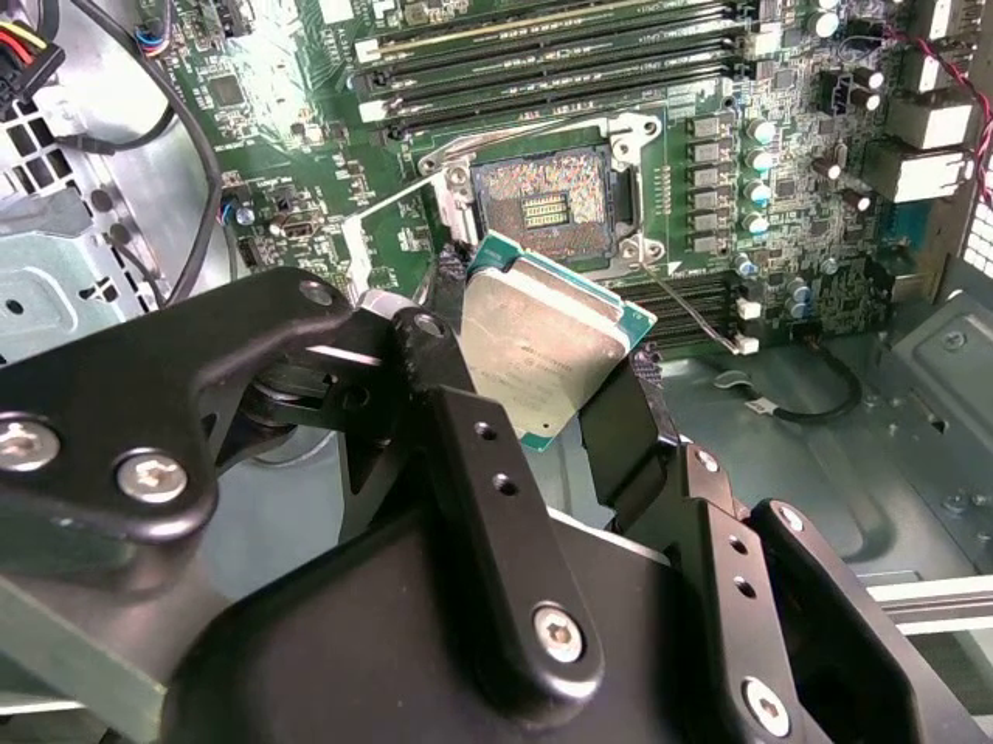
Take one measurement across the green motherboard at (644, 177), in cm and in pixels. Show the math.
True size ≈ 30.3 cm
Edges: (225, 177), (968, 177)
Size in the image = 968 - 225 = 743 px
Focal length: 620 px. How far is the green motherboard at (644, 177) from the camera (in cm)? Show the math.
Depth = focal length * true size / size in the image = 620 * 30.3 / 743 = 25.3 cm
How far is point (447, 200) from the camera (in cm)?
26.1
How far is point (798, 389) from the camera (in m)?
0.29
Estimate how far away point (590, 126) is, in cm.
25.2
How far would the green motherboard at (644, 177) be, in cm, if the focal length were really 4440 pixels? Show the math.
Depth = focal length * true size / size in the image = 4440 * 30.3 / 743 = 181.1 cm
